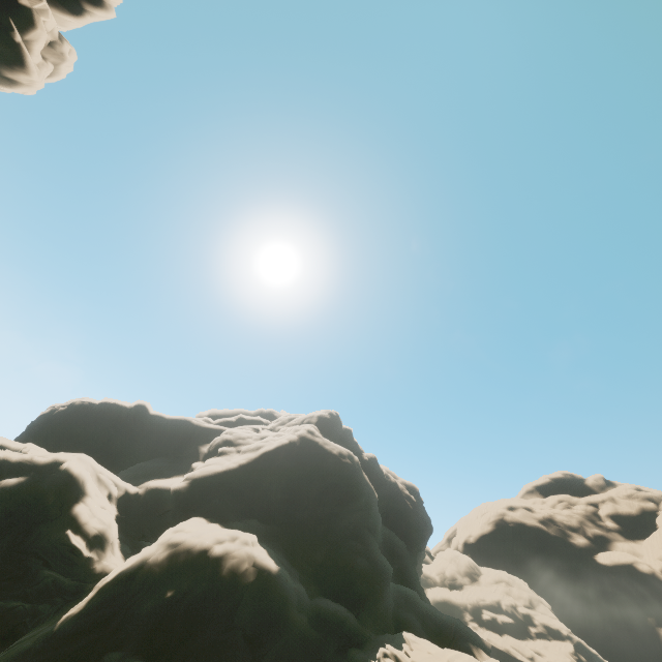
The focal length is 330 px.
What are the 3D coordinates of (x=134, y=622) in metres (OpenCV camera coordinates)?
(-10.78, 16.01, 18.20)

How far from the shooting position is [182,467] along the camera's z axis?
40.1 meters

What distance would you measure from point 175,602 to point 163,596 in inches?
31.3

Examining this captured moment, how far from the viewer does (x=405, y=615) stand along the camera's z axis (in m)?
33.2

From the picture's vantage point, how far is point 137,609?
18.7 m

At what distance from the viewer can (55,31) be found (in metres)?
22.7

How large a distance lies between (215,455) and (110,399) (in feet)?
68.7

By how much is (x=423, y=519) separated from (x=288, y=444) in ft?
114

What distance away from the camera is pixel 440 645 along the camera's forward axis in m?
34.2

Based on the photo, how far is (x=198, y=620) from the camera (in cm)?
1873

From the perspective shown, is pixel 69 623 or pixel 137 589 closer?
pixel 69 623

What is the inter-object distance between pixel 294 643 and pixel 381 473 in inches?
1615

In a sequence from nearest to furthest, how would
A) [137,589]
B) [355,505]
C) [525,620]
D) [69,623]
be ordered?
[69,623] → [137,589] → [355,505] → [525,620]

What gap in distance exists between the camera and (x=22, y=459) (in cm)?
2459

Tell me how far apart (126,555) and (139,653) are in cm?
986

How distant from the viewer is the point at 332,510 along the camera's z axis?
3703cm

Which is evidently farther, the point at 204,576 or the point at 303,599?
the point at 303,599

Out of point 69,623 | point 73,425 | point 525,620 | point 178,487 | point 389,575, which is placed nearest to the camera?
point 69,623

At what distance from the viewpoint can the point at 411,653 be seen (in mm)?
18188

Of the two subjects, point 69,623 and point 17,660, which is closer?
point 17,660

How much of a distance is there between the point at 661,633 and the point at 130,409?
12649cm

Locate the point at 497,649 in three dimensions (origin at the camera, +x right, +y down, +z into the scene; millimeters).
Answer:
(29906, 57296, 59625)

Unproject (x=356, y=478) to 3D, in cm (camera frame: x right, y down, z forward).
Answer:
(312, 1816, 4078)
